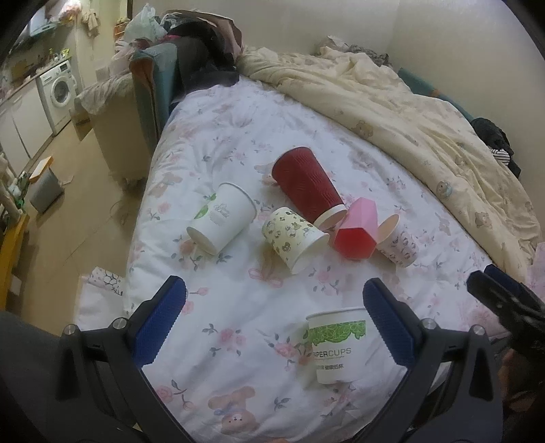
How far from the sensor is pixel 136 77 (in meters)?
0.329

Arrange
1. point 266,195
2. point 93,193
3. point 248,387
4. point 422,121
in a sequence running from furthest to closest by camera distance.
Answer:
point 93,193 > point 422,121 > point 266,195 > point 248,387

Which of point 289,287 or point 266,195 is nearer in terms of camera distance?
point 289,287

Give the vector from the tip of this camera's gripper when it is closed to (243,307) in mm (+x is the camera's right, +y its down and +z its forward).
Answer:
(-37, 72, 105)

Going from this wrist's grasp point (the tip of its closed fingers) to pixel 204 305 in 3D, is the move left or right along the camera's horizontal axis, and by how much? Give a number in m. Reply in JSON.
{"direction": "left", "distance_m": 0.082}

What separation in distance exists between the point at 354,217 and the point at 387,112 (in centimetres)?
50.9

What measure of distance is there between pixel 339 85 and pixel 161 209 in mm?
772

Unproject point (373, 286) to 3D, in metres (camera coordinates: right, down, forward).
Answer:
(0.052, 0.036, 0.098)

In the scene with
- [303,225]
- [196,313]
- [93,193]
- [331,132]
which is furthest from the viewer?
[93,193]

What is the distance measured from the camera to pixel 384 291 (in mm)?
90

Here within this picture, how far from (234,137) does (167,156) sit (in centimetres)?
15.8

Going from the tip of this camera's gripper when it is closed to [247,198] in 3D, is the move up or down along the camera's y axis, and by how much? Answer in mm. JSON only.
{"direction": "up", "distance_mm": 62}

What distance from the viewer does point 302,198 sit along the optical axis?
0.319 meters

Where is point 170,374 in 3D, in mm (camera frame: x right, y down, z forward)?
(-107, 160, 152)

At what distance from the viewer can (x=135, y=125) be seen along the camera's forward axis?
1.955 ft

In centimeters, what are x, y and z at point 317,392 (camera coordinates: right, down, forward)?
(4.9, 19.6, 17.3)

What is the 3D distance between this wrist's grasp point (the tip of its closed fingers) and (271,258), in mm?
158

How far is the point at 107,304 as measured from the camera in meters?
0.439

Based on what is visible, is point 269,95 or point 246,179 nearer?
point 246,179

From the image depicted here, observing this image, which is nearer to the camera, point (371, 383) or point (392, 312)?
point (392, 312)

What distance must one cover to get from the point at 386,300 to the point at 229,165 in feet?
1.192

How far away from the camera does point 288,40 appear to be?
1120mm

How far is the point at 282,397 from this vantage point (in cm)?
16.6

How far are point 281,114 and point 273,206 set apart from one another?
35.5cm

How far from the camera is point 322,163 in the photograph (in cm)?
45.6

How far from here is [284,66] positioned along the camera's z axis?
0.683 m

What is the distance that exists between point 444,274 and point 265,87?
83.4 cm
